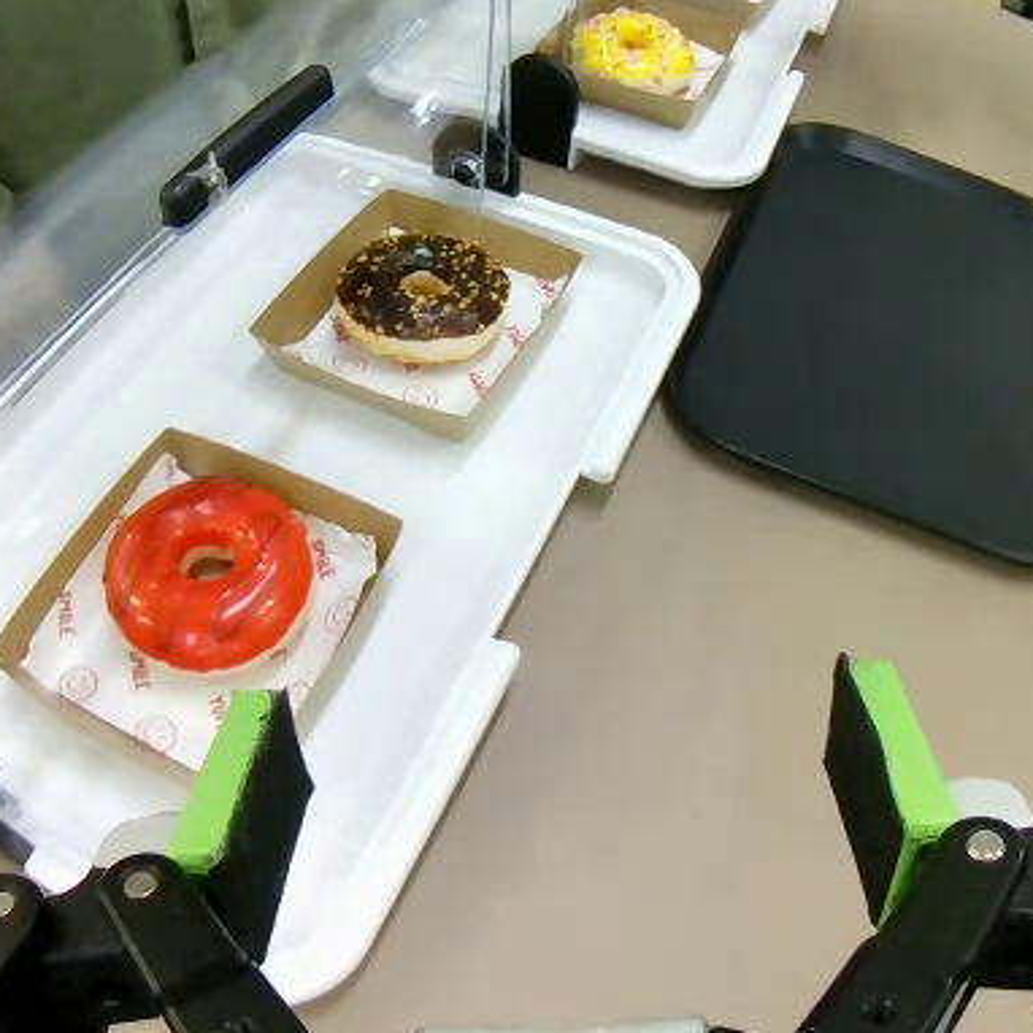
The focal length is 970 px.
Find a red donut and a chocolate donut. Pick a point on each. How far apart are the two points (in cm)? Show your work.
Red donut: pixel (193, 623), depth: about 38.5 cm
Chocolate donut: pixel (420, 298), depth: about 51.6 cm
Difference in the image plane: about 17.3 cm
Depth difference = 51.6 - 38.5 = 13.1 cm
Distance = sqrt(difference in the image plane^2 + depth difference^2) = sqrt(17.3^2 + 13.1^2) = 21.7 cm
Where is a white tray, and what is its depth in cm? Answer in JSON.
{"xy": [396, 723], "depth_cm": 39.7}
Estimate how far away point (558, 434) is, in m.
0.50
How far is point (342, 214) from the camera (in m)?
0.60
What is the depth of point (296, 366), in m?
0.50
